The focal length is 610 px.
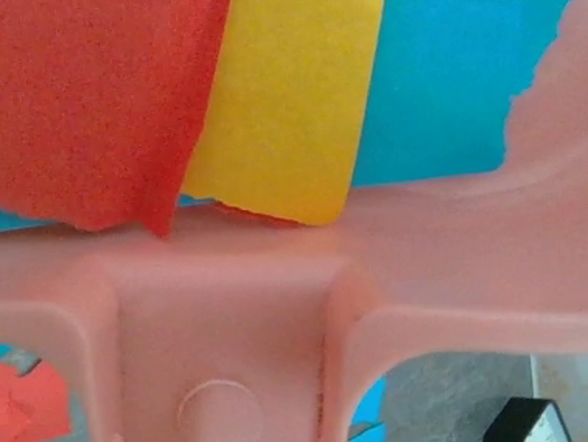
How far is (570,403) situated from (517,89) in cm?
82.5

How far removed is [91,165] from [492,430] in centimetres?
68.7

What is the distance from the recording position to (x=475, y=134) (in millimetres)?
83

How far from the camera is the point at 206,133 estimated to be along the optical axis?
0.07m

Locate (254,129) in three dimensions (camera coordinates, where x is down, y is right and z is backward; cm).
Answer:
(-1.1, -0.5, -7.6)

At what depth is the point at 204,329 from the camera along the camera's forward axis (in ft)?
0.21

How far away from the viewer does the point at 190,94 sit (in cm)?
7.2

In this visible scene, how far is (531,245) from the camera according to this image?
0.08 meters

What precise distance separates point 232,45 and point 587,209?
47mm

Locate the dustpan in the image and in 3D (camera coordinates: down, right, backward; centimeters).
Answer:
(218, 343), at (1.3, -0.8, -6.4)

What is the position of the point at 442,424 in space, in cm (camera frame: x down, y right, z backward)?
(20.3, 14.7, -62.2)

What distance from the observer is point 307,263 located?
0.216 feet

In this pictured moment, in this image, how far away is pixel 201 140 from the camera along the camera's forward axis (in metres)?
0.07

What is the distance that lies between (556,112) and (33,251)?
0.07m

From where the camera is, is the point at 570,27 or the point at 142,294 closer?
the point at 142,294

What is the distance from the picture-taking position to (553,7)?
0.269 ft
